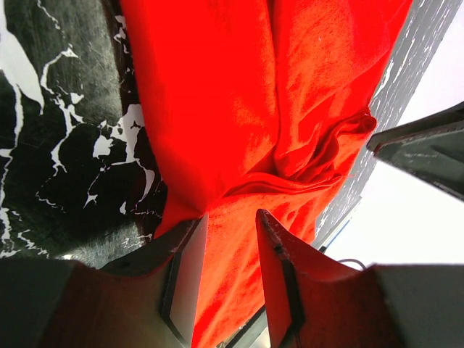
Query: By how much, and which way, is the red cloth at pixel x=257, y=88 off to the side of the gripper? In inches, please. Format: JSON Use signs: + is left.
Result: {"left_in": -0.5}
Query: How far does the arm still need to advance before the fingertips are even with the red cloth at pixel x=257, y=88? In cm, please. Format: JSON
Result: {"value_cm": 2.5}
